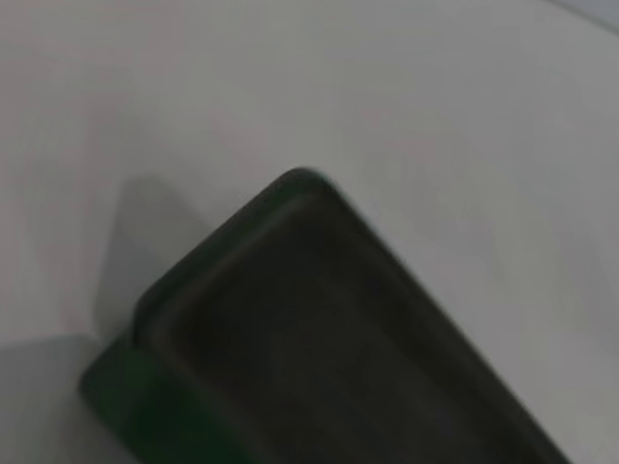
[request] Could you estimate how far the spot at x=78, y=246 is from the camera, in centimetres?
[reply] 27.7
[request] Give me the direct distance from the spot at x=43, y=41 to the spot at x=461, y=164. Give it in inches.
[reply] 7.6
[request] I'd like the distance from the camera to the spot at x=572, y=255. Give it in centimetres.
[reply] 46.6
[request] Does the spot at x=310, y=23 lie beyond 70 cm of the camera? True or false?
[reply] false
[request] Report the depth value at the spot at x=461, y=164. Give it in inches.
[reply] 16.9
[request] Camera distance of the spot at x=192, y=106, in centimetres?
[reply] 32.7
